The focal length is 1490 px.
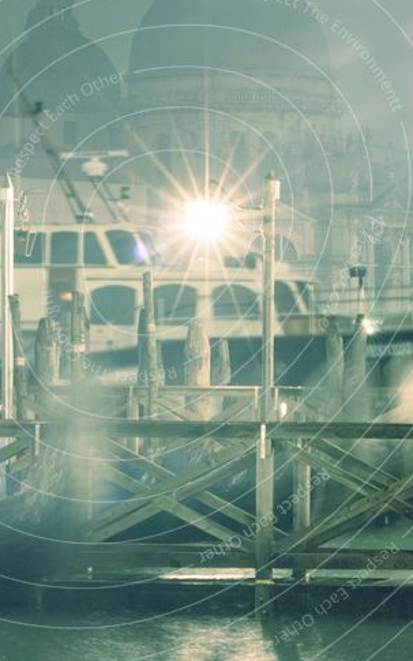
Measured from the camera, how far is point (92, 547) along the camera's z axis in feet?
61.3

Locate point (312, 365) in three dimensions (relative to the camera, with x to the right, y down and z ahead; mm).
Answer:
(4369, 1453, 61573)

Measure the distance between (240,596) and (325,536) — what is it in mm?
1329

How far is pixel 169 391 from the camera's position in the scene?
89.6 feet

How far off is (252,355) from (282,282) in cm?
777

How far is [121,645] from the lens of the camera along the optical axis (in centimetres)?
1659

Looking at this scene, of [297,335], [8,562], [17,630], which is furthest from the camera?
[297,335]

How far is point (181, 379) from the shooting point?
58482mm

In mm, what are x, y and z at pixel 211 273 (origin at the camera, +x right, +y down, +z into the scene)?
(250, -2628, 68478)

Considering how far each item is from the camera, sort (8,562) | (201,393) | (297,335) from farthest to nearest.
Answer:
1. (297,335)
2. (201,393)
3. (8,562)

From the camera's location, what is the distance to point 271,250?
23.5m

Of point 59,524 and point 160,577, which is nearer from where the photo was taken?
point 160,577

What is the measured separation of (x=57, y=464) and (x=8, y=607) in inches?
417

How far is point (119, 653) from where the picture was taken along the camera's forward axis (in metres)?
16.3

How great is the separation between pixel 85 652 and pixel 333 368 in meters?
19.8

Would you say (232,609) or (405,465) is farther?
(405,465)

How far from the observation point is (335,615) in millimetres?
17729

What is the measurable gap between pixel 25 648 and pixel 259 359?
48.0m

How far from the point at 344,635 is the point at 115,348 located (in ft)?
155

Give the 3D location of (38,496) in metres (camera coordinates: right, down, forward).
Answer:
(-3.07, 3.05, 27.41)

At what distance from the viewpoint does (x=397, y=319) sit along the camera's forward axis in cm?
7003

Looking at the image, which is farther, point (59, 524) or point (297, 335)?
point (297, 335)

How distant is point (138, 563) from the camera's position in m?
18.5
